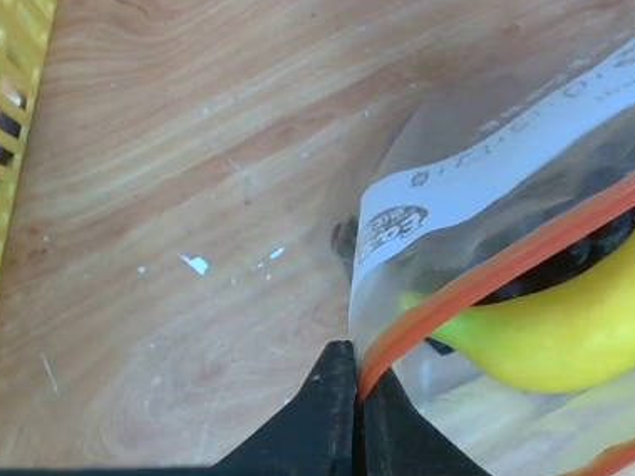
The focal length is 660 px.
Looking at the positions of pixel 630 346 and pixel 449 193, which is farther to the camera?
pixel 630 346

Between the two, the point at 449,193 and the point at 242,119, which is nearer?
the point at 449,193

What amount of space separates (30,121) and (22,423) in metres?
0.154

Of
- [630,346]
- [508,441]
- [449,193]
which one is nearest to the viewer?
[449,193]

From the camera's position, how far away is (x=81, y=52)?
0.353 meters

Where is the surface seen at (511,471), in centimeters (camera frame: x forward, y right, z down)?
(34.3, 10.6, 12.8)

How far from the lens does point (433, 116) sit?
0.353 metres

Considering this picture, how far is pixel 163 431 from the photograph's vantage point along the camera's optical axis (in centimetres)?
34.2

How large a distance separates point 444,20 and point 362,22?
0.045m

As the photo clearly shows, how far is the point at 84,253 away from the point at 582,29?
29.5 centimetres

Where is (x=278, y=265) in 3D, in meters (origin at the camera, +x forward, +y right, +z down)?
(0.349, -0.020, 0.015)

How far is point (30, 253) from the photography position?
34.6cm

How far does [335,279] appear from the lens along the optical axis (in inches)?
13.74

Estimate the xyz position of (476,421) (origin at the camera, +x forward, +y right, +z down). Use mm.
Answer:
(345, 86, 100)

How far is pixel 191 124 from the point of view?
0.352 meters

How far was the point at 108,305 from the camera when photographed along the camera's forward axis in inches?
13.60

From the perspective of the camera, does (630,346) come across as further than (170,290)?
No

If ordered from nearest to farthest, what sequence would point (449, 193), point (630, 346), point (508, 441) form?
point (449, 193) → point (630, 346) → point (508, 441)

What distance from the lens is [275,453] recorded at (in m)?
0.087

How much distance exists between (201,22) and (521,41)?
172 millimetres

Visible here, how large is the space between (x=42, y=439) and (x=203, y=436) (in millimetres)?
82

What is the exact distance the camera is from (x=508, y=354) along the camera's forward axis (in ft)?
0.679
